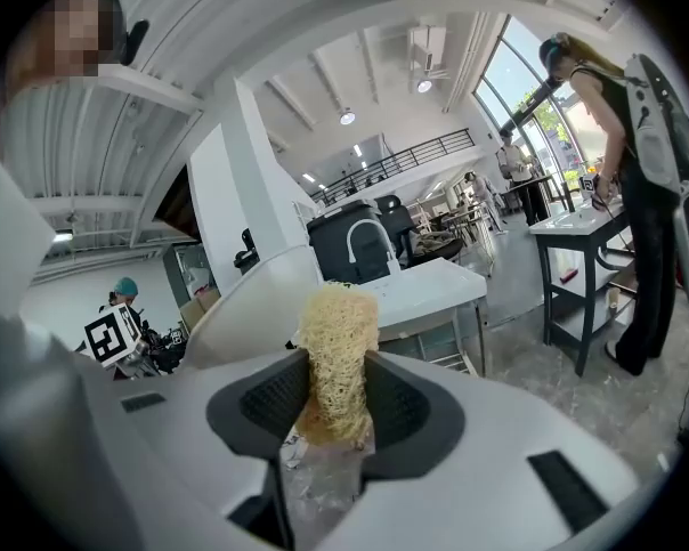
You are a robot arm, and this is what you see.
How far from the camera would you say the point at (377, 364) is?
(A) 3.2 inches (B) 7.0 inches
(A)
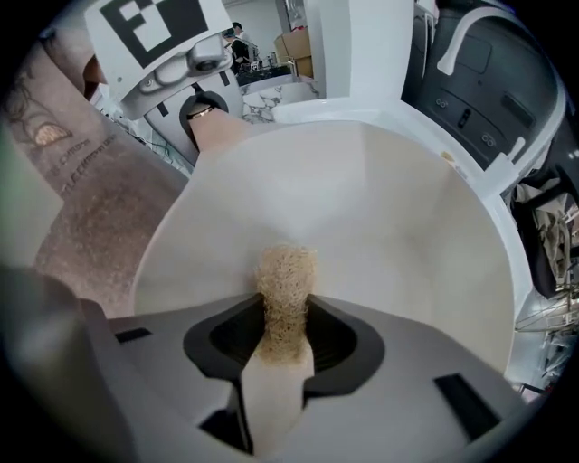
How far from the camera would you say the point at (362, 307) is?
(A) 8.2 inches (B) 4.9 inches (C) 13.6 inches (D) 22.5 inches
(B)
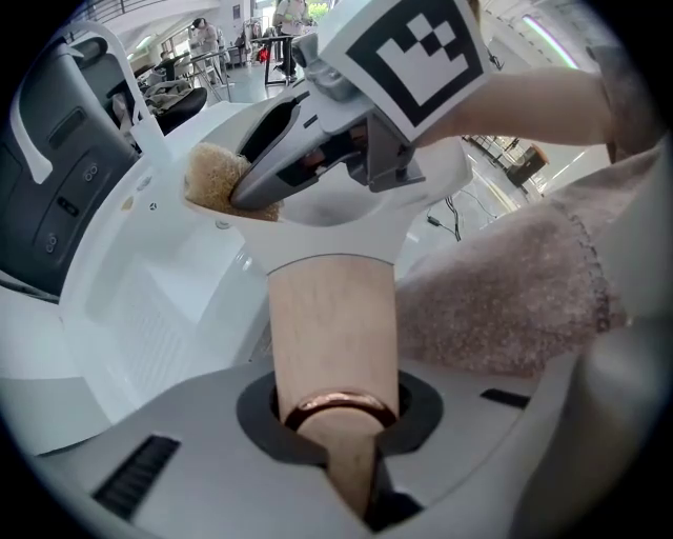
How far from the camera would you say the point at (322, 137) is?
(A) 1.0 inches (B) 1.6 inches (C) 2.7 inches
(C)
